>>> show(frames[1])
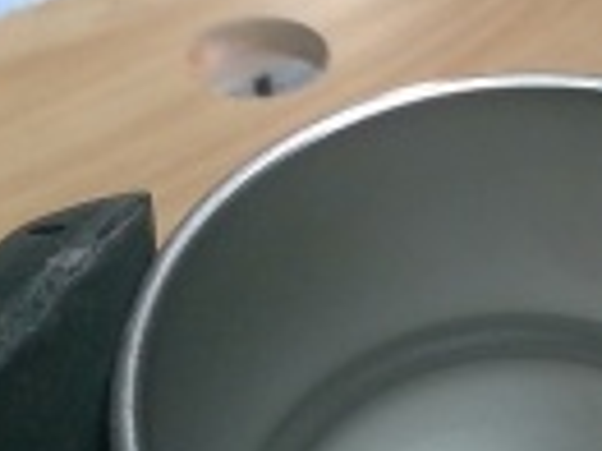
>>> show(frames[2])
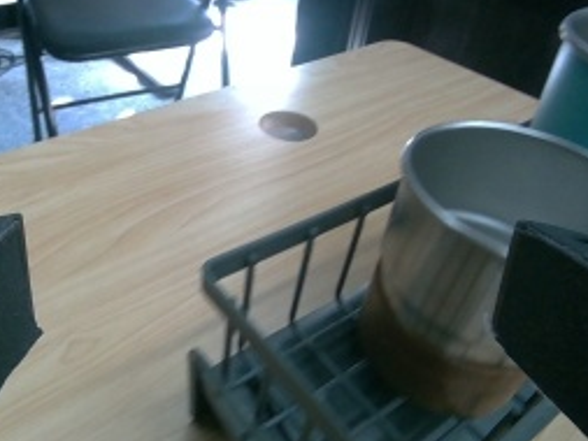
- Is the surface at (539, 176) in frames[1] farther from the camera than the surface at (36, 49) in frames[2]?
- no
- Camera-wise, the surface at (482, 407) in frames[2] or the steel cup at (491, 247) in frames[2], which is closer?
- the steel cup at (491, 247) in frames[2]
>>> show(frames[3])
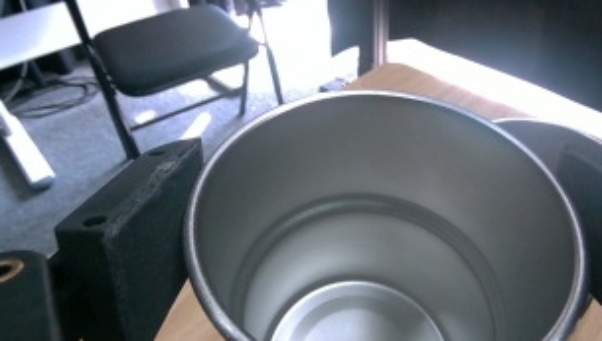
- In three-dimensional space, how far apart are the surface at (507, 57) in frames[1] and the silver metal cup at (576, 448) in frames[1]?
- 25 centimetres
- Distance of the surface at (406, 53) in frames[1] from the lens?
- 36 centimetres
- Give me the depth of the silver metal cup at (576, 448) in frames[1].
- 12 centimetres
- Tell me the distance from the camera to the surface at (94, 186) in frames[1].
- 32 centimetres
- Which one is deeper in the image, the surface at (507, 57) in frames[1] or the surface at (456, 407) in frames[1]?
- the surface at (507, 57) in frames[1]
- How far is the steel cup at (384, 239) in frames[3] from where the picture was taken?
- 13 centimetres
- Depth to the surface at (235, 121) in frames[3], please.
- 154 centimetres
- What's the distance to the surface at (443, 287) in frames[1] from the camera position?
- 11 centimetres
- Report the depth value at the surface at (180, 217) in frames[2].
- 33 centimetres
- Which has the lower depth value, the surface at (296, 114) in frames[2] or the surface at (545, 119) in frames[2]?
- the surface at (545, 119) in frames[2]
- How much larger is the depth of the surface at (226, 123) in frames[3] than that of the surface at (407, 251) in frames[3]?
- 141 centimetres
